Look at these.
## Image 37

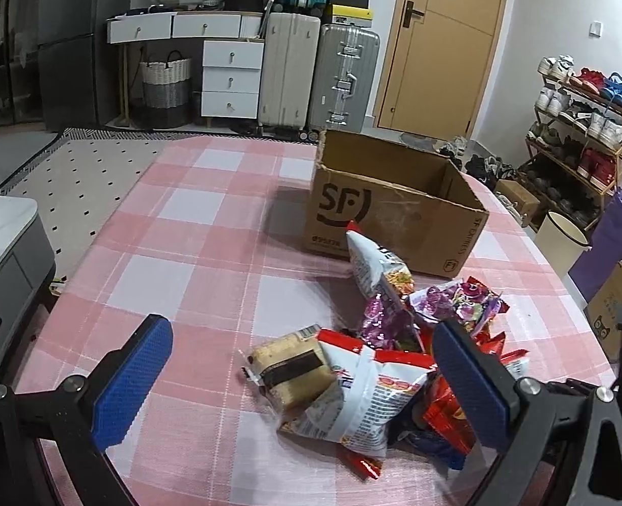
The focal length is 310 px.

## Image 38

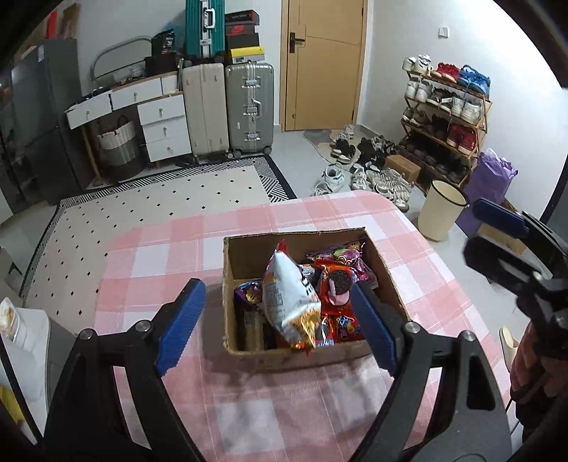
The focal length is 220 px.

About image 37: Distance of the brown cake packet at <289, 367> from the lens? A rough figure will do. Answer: It's roughly 9 in from the lens.
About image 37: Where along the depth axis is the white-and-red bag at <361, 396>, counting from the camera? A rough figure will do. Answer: The white-and-red bag at <361, 396> sits about 7 in away.
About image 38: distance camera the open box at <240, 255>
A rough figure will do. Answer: Estimated at 12 in.
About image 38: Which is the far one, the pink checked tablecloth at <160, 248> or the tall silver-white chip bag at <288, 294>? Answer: The pink checked tablecloth, by depth.
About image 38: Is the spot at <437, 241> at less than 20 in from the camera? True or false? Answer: false
